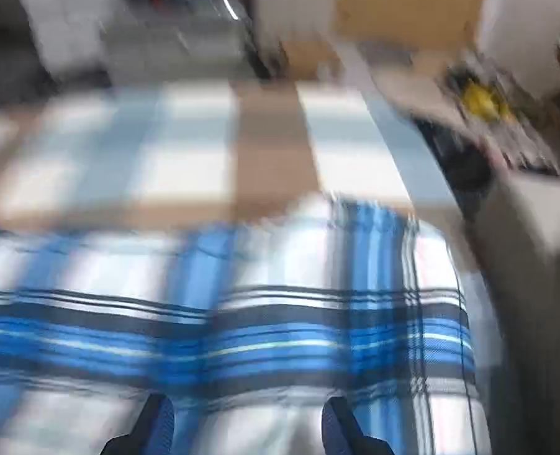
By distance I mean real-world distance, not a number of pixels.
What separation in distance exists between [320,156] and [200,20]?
99.4 cm

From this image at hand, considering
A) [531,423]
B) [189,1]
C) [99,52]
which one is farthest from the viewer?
[99,52]

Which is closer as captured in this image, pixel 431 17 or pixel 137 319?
pixel 137 319

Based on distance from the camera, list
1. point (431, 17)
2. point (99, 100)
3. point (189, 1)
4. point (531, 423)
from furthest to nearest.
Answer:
point (431, 17)
point (189, 1)
point (99, 100)
point (531, 423)

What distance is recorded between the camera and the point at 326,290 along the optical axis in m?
0.169

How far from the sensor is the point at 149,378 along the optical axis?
14.6 centimetres

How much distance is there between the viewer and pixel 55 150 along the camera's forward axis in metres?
0.290

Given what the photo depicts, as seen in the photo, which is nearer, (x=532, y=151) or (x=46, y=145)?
(x=46, y=145)

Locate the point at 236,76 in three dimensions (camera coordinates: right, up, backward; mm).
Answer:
(-133, 503, -1190)

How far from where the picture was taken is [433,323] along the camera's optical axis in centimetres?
15.5

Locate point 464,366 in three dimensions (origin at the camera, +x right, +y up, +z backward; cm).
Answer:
(8.2, -5.7, -14.6)

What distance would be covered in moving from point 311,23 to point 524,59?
1.016 metres

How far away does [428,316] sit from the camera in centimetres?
15.7

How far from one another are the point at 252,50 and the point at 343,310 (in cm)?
128.5

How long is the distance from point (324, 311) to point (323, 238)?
0.040 metres

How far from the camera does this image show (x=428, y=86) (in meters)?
1.402

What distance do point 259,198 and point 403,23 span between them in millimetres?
1879

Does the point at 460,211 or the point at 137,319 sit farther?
the point at 460,211

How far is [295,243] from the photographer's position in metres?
0.185

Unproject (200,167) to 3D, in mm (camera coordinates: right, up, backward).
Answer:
(-56, 45, -271)

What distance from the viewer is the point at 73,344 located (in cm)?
15.0

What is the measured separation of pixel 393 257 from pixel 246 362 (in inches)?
3.43

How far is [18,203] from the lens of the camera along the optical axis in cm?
24.3
